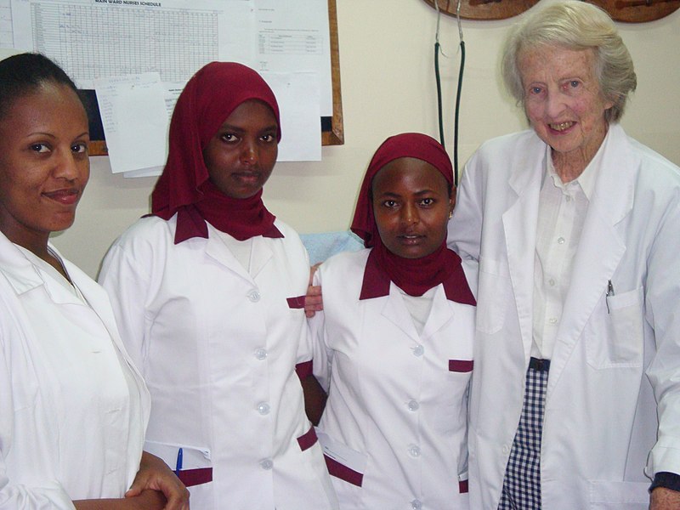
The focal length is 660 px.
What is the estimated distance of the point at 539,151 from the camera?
162 centimetres

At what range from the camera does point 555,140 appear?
1.49 metres

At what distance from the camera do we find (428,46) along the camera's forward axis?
7.39 feet

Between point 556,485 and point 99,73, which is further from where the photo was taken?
point 99,73

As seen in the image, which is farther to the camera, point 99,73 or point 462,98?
point 462,98

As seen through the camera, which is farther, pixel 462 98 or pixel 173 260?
pixel 462 98

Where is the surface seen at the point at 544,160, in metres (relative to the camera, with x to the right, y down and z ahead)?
(0.50, -0.23, 1.62)

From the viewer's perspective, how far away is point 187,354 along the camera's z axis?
1356mm

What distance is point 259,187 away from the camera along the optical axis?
1.46 meters

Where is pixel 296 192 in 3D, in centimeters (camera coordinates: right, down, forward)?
(-14, -20, 216)

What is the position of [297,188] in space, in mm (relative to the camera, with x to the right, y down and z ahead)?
(-140, -218, 2156)

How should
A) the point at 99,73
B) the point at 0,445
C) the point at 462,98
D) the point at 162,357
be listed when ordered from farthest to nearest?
1. the point at 462,98
2. the point at 99,73
3. the point at 162,357
4. the point at 0,445

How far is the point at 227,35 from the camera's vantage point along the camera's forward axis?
6.45 feet

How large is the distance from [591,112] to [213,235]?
880mm

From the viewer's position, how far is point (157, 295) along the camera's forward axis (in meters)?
1.36

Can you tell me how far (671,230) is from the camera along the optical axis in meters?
1.35

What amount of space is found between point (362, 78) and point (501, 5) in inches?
22.5

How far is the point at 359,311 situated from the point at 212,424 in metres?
0.43

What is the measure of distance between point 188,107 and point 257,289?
42 cm

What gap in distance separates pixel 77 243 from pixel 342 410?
0.95 meters

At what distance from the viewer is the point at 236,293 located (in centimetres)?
141

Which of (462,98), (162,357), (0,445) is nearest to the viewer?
(0,445)

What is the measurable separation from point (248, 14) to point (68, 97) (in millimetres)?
1037
